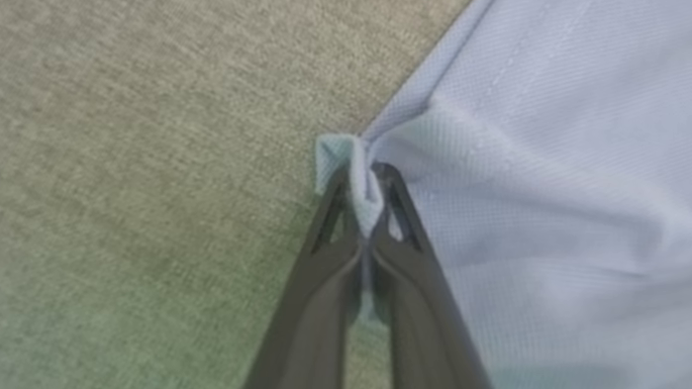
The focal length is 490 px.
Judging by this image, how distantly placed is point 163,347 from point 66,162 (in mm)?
41

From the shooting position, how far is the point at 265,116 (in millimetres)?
100

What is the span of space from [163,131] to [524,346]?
89mm

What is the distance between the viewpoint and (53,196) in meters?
0.09

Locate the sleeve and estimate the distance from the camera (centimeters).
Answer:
(588,103), 11.4 centimeters

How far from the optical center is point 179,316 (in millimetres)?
100

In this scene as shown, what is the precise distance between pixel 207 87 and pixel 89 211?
0.03 metres

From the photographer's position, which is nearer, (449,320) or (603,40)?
(449,320)

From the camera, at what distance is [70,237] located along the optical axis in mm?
94

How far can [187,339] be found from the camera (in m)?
0.10

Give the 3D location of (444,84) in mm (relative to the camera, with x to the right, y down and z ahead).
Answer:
(22, -25, 105)

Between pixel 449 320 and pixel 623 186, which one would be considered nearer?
pixel 449 320

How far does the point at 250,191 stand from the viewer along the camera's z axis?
0.10 m

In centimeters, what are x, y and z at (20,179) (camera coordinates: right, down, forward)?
(-6.2, -0.3, 9.1)

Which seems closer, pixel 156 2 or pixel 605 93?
pixel 156 2

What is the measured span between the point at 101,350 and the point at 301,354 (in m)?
0.05

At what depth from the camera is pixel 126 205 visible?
95 mm

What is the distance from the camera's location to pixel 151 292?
98 mm
